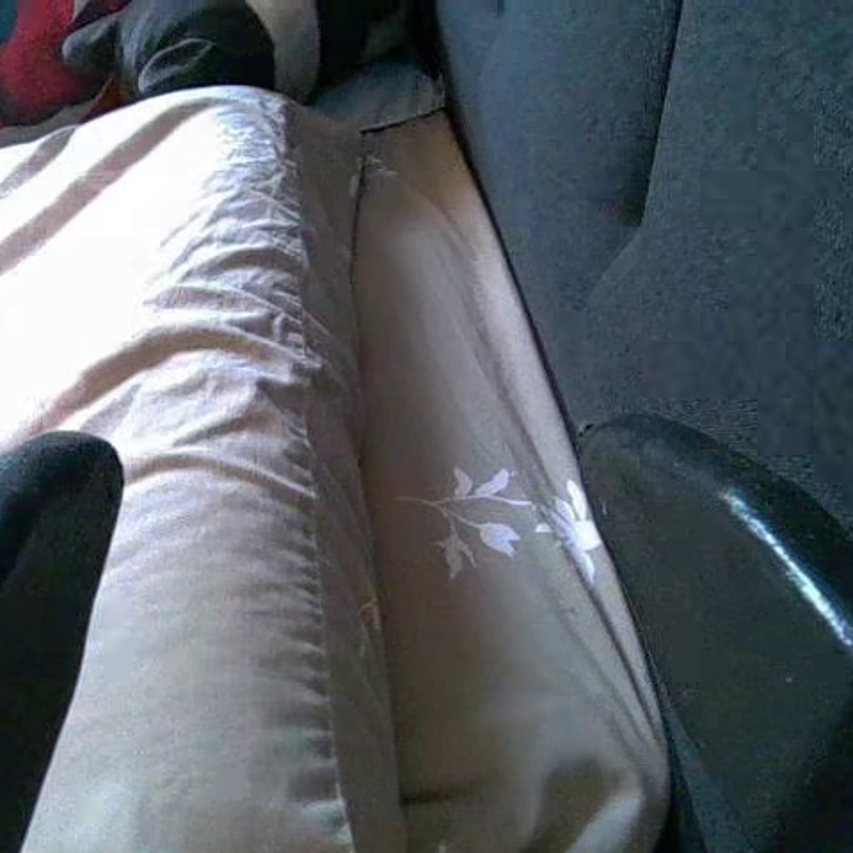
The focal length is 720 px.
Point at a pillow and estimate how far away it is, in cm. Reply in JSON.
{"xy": [167, 45], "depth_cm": 58.7}
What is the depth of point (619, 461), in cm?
9.6
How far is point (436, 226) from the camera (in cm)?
62.1
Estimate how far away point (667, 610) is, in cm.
8.7
